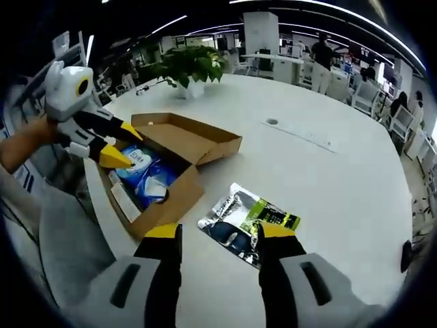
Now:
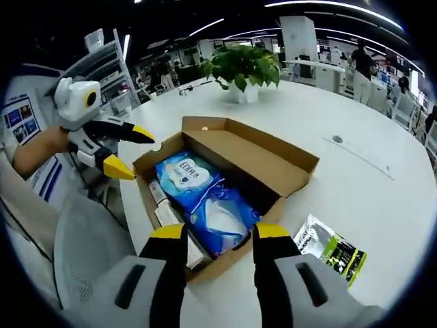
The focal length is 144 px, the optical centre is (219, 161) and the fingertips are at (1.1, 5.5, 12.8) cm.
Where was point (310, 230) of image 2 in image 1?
[234, 196]
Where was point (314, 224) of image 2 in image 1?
[238, 191]
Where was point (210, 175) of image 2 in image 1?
[151, 159]
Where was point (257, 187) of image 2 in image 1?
[181, 162]
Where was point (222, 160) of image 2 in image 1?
[158, 146]
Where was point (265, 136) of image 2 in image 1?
[193, 122]
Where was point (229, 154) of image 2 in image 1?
[163, 141]
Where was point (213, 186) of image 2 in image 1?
[152, 166]
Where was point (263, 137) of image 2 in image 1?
[191, 123]
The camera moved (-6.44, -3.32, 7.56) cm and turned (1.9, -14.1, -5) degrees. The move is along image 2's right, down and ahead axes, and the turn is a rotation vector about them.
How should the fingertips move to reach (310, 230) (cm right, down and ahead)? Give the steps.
In image 1: (234, 196)
Lens distortion: too large to triangulate
Depth by eye ≈ 19.2 cm
Right of the camera ≈ 15.8 cm
Down from the camera ≈ 12.0 cm
From the fingertips = (right, down, depth) − fingertips = (15.8, 12.0, 19.2) − (1.1, 5.5, 12.8) = (14.7, 6.5, 6.4) cm
Between the fingers? no
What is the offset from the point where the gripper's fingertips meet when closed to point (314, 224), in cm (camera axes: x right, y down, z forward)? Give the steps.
In image 1: (238, 191)
Lens distortion: too large to triangulate
Depth by eye ≈ 19.6 cm
Right of the camera ≈ 16.8 cm
Down from the camera ≈ 11.1 cm
From the fingertips = (right, down, depth) − fingertips = (16.8, 11.1, 19.6) − (1.1, 5.5, 12.8) = (15.7, 5.6, 6.8) cm
Between the fingers? no
